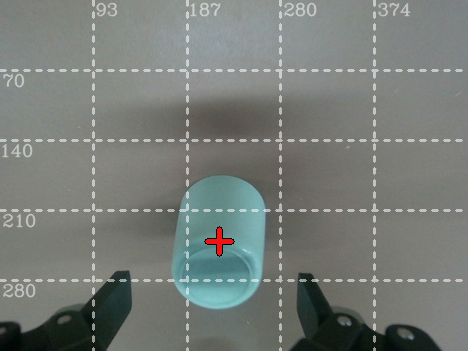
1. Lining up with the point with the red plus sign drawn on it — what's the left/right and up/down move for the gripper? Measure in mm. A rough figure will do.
Move the gripper 1 mm right and 22 mm up.
